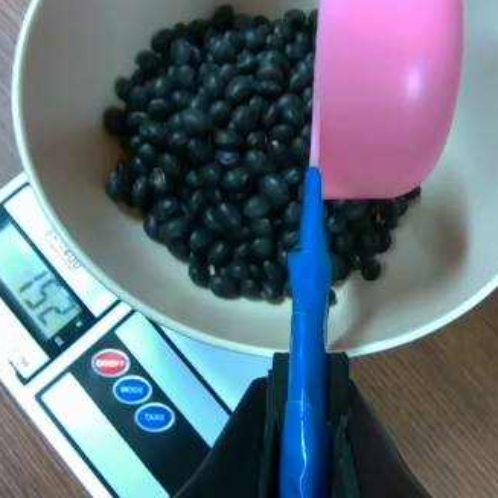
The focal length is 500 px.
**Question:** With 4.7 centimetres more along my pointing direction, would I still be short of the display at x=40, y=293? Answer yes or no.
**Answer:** yes

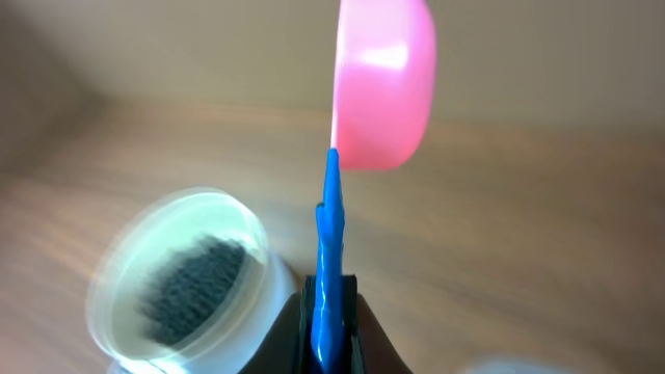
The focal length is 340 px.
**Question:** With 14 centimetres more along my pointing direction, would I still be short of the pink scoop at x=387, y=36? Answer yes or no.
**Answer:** no

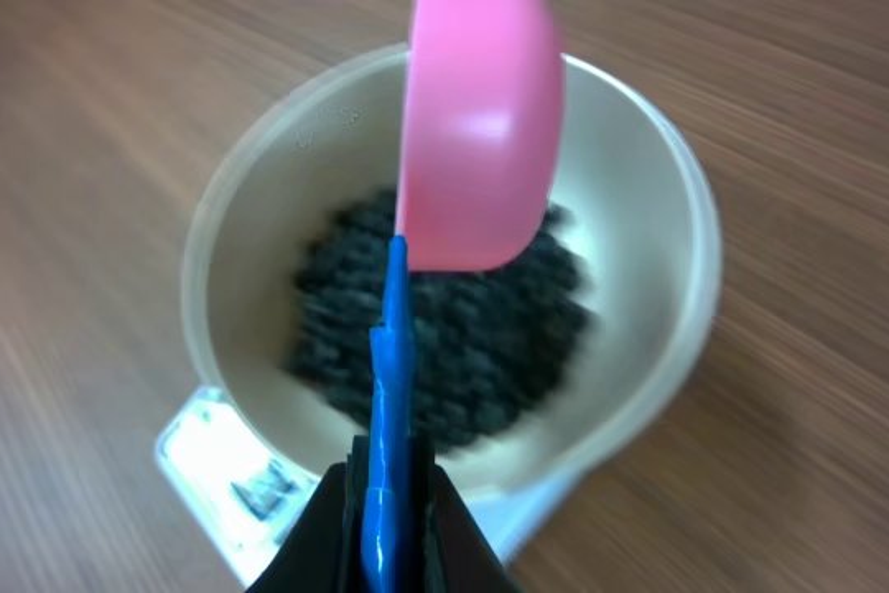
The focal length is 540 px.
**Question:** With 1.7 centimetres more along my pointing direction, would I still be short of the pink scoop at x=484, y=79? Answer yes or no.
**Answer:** yes

